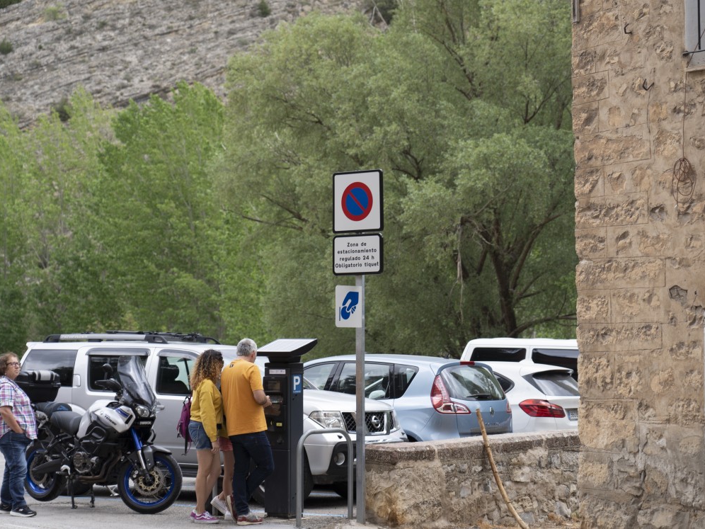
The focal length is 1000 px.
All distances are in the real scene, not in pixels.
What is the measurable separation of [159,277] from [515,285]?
53.8 ft

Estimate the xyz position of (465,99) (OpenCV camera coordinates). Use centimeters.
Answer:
(303, -443, 2688)

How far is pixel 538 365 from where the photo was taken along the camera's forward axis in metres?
15.0

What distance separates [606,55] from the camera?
26.9 feet

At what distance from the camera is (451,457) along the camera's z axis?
1014 centimetres

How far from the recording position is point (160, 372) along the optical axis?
1287cm

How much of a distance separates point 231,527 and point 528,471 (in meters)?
3.36

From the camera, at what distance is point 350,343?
1135 inches

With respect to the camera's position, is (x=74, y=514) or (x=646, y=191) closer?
(x=646, y=191)

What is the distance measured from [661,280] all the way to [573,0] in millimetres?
2505

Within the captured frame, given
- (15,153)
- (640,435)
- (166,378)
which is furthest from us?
(15,153)

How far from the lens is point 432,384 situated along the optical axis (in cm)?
1251

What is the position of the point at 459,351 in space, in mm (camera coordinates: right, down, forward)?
(3021, 2453, 28195)

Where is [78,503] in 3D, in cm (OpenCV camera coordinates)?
(-317, 276, 1161)

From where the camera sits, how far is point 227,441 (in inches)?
405

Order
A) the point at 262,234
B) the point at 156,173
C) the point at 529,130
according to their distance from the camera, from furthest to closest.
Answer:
1. the point at 156,173
2. the point at 262,234
3. the point at 529,130

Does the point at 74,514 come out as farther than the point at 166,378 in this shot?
No

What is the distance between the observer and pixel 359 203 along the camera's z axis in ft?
31.3

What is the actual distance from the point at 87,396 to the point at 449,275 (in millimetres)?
15634

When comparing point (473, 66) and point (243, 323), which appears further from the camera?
point (243, 323)

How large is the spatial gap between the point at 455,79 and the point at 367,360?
15744 mm

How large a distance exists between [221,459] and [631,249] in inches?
242

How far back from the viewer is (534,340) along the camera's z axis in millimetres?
17272
